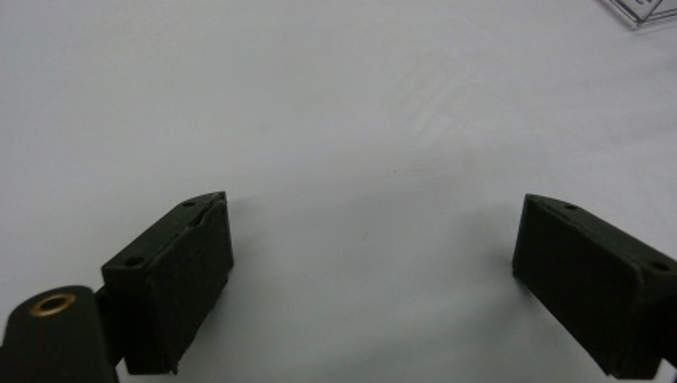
Query: Where along the depth axis is point x=179, y=308, counting from the camera in inches? Round it. Format: JSON
Result: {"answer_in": 3}
Query: Where along the depth axis is point x=508, y=40, counting from the camera in inches? Round it. Format: JSON
Result: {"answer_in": 6}
Query: Where along the depth axis is point x=299, y=192, counting from the camera in inches? Round it. Format: JSON
Result: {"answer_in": 5}
Query: Where along the depth axis is point x=323, y=216, counting from the camera in inches? Round it. Format: JSON
Result: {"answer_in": 5}
Query: Where along the depth axis is point x=229, y=252, counting from the camera in inches? Round it. Format: JSON
Result: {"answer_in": 4}
Query: Where along the depth axis is point x=85, y=155, counting from the camera in inches? Round it. Format: JSON
Result: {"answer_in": 5}
Query: Point x=572, y=206 — depth in inches? Round it. Format: JSON
Result: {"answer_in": 3}
